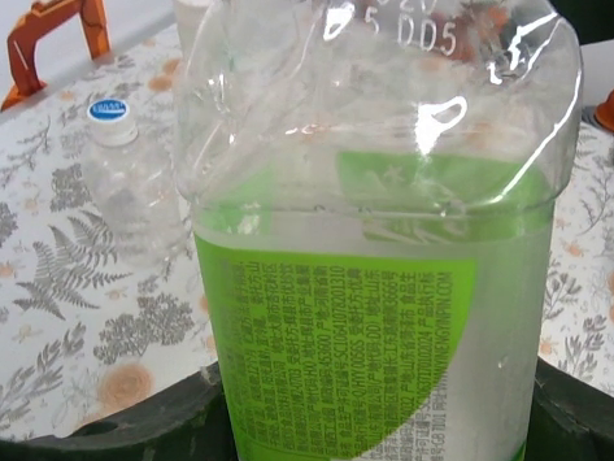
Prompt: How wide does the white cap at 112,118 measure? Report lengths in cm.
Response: The white cap at 112,118 is roughly 2.9 centimeters across.

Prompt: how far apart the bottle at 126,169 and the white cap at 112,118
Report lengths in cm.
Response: As the crow flies, the bottle at 126,169 to the white cap at 112,118 is 4.6 centimeters.

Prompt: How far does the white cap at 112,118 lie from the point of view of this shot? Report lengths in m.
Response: In camera coordinates, the white cap at 112,118 has a depth of 0.363 meters.

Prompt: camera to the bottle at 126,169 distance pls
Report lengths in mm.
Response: The distance between the lens and the bottle at 126,169 is 397 millimeters.

